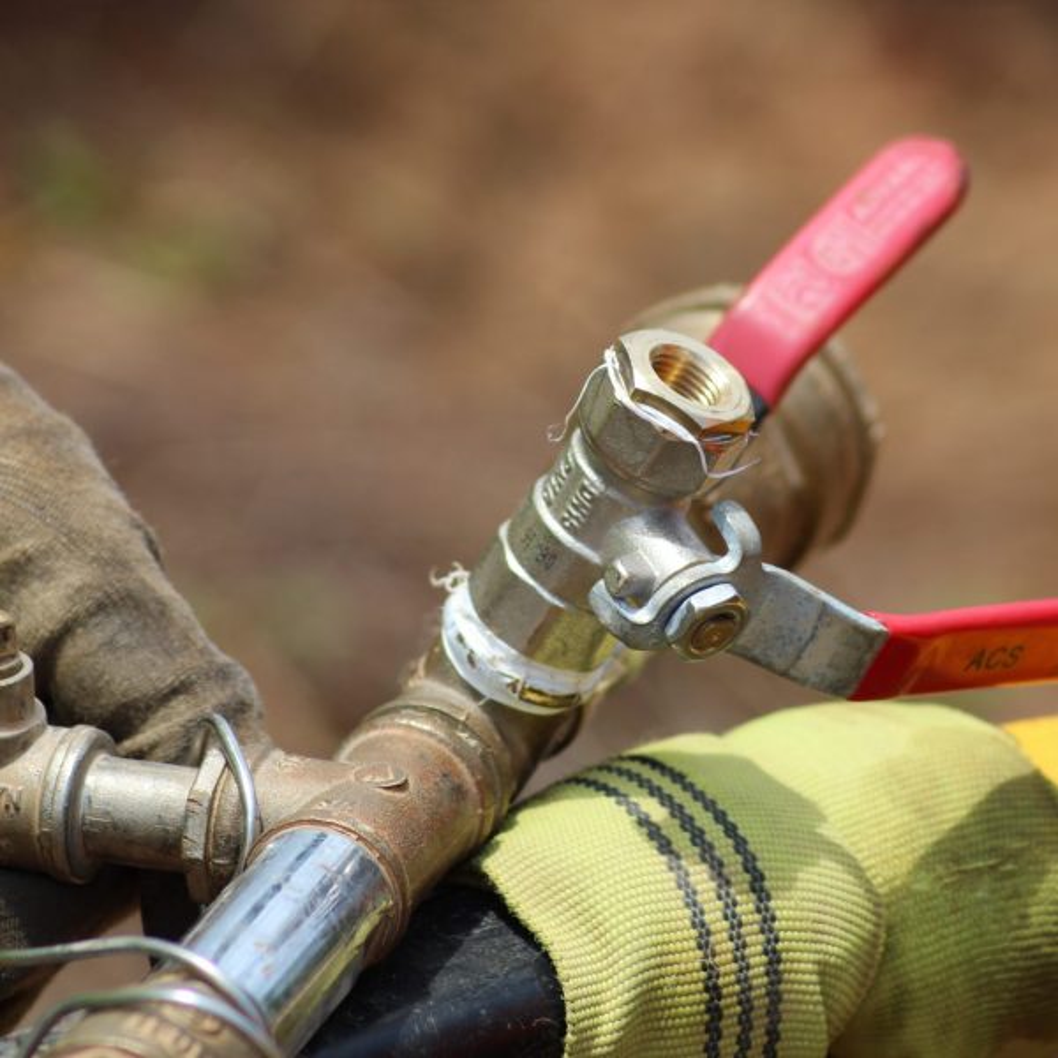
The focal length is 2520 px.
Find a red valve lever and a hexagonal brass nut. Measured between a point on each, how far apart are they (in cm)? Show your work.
Red valve lever: at (840, 261), depth ~ 62.8 cm
Hexagonal brass nut: at (665, 411), depth ~ 50.4 cm
Gap in the image plane ~ 6.6 cm
Depth gap = 62.8 - 50.4 = 12.4 cm
Distance = sqrt(gap in the image plane**2 + depth gap**2) = sqrt(6.6**2 + 12.4**2) = 14.0 cm
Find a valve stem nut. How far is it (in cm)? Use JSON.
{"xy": [706, 621], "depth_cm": 50.0}
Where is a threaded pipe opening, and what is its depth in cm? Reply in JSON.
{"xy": [688, 374], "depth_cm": 52.8}
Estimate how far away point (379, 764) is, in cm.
51.8
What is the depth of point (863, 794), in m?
0.56
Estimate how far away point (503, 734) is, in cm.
54.3
